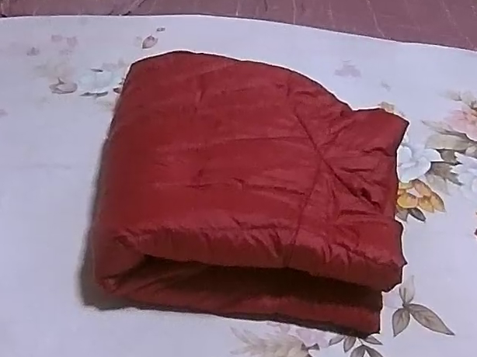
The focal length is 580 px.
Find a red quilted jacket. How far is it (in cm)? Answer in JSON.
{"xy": [248, 194], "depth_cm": 41.1}
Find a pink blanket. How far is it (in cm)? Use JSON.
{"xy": [356, 5], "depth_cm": 177.8}
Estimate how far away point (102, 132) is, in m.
0.617
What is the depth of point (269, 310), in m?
0.403
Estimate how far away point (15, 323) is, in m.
0.403
